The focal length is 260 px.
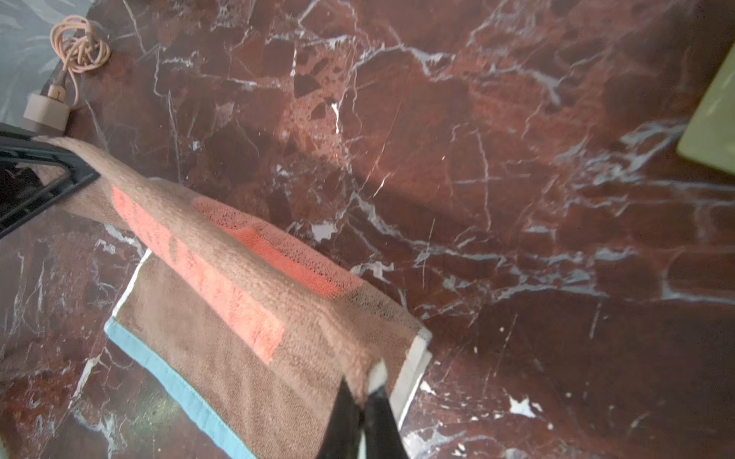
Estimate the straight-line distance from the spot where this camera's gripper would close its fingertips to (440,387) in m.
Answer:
0.09

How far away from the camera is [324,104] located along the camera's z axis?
0.735 feet

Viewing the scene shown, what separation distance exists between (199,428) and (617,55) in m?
0.37

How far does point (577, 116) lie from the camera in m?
0.16

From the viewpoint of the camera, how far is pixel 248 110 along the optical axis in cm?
25.1

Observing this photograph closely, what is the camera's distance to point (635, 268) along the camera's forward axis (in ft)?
0.45

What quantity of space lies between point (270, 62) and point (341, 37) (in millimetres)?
75

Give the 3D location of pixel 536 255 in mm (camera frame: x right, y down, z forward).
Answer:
(105, 14, 152)

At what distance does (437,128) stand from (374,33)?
0.10 metres

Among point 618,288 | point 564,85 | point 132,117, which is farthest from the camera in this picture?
point 132,117

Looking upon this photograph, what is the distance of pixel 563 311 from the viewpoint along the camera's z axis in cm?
14.3

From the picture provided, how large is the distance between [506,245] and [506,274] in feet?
0.05

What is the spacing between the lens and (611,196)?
0.15 metres

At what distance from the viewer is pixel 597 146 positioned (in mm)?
154

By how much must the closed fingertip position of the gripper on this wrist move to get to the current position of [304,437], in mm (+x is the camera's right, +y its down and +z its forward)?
(-33, 74, 72)

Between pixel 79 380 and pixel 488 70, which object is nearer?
pixel 488 70

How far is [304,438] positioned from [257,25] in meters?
0.35

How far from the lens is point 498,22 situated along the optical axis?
0.19m

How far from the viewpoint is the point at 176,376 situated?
0.690 ft

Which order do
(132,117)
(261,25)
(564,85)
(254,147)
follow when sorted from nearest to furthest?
1. (564,85)
2. (254,147)
3. (261,25)
4. (132,117)

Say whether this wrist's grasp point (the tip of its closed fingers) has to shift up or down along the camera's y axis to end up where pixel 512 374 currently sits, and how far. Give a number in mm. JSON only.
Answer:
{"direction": "down", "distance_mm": 25}

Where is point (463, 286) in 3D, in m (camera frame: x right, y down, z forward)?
(0.065, 0.032, 0.161)

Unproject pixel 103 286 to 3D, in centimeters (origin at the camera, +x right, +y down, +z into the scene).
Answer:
(-26.0, 5.3, 26.5)

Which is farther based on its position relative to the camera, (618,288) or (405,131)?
(405,131)

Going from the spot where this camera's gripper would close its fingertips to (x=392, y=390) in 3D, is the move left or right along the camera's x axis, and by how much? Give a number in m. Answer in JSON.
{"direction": "right", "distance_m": 0.021}

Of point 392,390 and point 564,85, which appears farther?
point 564,85

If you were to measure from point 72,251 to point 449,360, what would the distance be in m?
0.41
